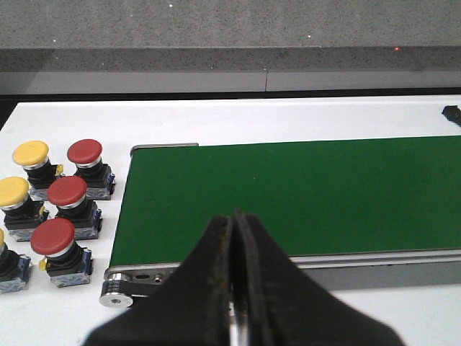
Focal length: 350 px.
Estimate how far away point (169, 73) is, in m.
0.565
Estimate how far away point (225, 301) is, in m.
0.072
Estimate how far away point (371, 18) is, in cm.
60.4
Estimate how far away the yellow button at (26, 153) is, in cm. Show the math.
Physical span ≈ 3.6 cm
Endpoints: (14, 153), (47, 153)
Span in the image = 47 - 14 = 33 px
Distance = focal length * physical span / span in the image = 350 * 3.6 / 33 = 38.2 cm
